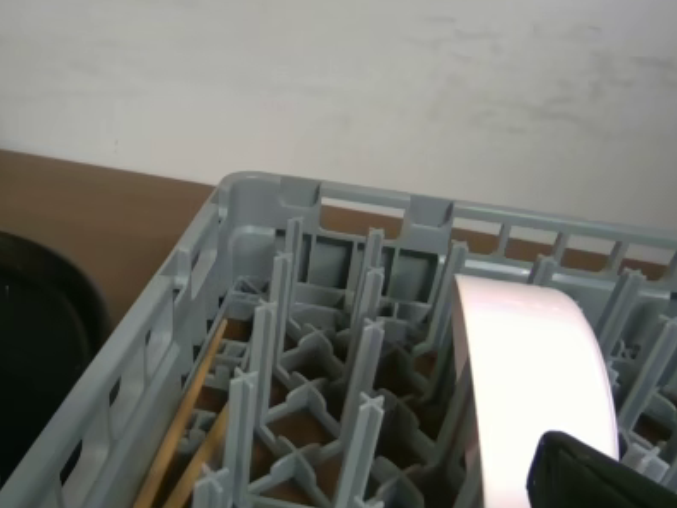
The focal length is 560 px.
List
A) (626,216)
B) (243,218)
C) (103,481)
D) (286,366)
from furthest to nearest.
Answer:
(626,216) → (243,218) → (286,366) → (103,481)

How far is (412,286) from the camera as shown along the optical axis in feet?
1.442

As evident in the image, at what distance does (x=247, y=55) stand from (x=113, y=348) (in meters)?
0.439

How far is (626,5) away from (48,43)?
0.588m

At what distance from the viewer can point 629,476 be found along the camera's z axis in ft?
0.265

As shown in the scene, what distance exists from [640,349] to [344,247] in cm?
22.4

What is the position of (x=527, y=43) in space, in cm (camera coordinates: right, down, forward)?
(17.5, -19.8, 55.1)

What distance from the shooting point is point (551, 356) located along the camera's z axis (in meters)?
0.210

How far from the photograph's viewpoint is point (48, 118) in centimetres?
63.4

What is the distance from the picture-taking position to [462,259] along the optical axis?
1.381 feet

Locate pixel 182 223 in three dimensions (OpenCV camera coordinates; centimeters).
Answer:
(-16.0, -3.2, 55.1)

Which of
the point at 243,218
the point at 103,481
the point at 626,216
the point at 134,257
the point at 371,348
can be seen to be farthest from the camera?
the point at 626,216

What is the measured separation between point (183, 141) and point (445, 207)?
0.347m

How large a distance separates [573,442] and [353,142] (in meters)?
0.540

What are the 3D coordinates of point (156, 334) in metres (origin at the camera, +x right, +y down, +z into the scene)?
(-0.087, 0.038, 0.255)

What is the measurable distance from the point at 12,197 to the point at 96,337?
28.4cm

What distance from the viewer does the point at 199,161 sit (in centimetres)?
63.9

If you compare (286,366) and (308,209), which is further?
(308,209)

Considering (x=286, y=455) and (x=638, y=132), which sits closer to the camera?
(x=286, y=455)

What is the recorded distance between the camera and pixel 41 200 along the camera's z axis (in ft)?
1.806

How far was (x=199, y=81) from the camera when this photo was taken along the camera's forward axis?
59.6 centimetres

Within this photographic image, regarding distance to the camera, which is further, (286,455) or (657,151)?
(657,151)

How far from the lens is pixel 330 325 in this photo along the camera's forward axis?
0.411 m
